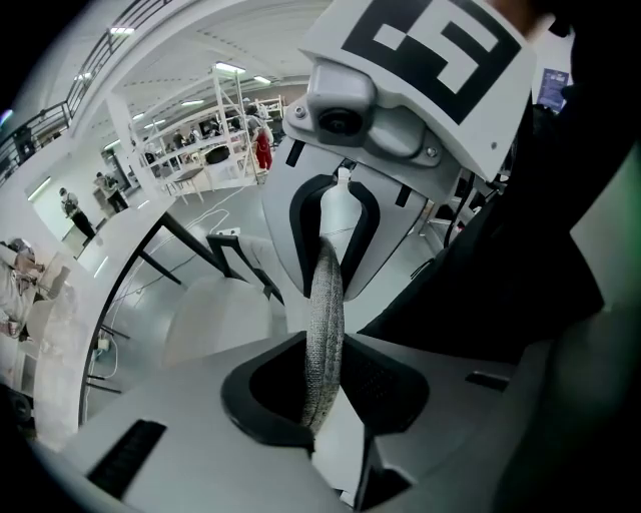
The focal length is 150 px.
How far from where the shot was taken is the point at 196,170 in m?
1.620

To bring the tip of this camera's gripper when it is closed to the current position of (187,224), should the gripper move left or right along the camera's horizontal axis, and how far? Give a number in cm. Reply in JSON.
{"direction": "left", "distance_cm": 165.5}

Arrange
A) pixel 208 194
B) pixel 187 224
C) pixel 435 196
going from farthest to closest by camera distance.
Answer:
pixel 208 194
pixel 187 224
pixel 435 196

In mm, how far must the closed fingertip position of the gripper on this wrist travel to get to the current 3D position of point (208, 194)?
2746

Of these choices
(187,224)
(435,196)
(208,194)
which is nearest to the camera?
(435,196)

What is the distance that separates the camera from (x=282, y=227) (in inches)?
4.50

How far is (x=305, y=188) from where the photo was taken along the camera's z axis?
0.107 m

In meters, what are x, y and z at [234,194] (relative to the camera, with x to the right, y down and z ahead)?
(-1.213, -0.882, 1.895)

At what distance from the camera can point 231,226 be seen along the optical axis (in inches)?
56.66

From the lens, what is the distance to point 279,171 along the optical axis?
10.4cm

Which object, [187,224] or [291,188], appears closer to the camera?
[291,188]

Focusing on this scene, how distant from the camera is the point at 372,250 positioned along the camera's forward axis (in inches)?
4.41

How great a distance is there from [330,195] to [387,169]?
73.26 inches

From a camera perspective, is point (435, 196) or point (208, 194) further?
point (208, 194)

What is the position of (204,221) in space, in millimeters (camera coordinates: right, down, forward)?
(-1370, -416, 1519)

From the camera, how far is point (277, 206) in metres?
0.111

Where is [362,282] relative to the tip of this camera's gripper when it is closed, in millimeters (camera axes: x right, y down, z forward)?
(26, -33, 11)

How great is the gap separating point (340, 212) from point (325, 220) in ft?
0.732

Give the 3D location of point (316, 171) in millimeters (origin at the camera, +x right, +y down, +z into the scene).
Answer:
(-3, -62, 102)

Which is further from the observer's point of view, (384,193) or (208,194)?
(208,194)

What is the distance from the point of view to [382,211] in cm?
10.3

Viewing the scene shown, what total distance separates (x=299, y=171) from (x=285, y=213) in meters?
0.033

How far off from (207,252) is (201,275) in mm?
743

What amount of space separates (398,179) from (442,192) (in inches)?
1.54

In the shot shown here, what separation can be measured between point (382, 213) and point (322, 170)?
5.4 cm

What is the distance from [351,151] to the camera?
9.5cm
